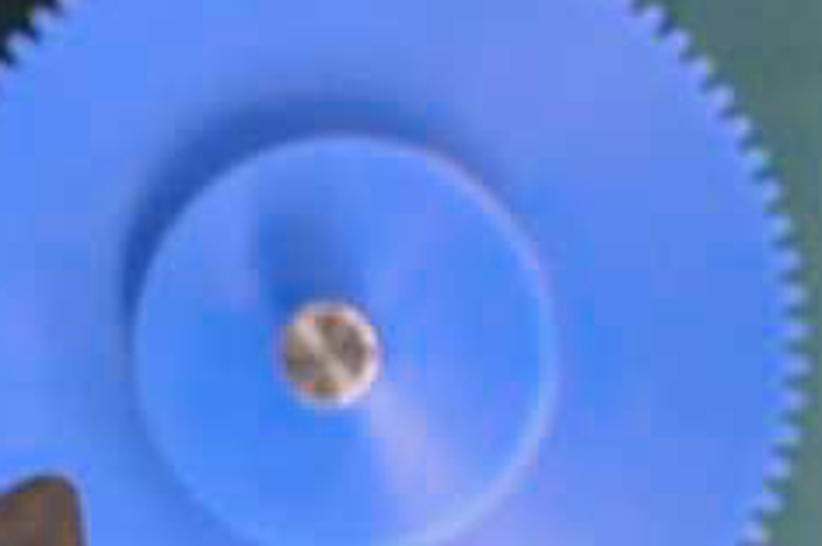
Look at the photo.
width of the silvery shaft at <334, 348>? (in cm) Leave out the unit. 1.2
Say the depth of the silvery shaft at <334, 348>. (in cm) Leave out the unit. 28.0
